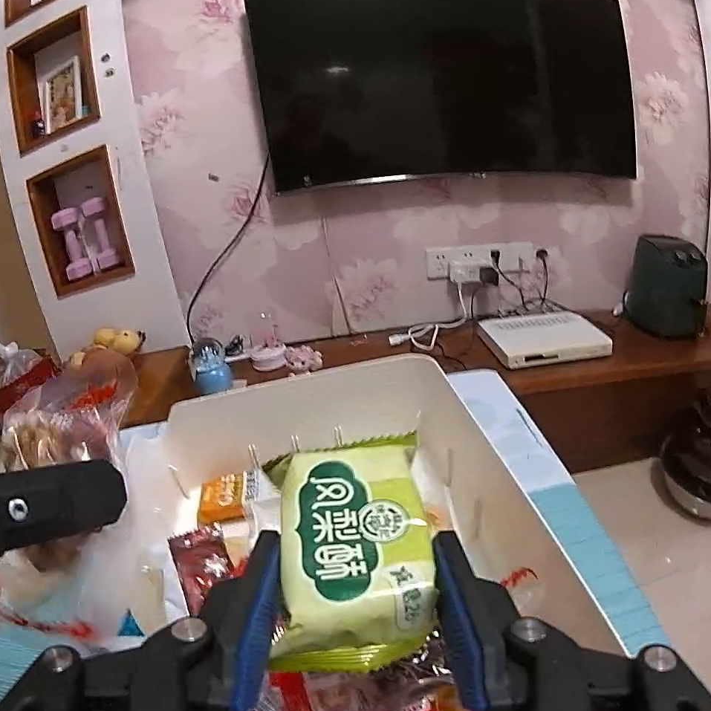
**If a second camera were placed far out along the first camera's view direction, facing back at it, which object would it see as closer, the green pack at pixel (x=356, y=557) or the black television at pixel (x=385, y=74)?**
the black television

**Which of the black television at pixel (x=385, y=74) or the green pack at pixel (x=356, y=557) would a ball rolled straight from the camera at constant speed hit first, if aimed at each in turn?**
the green pack

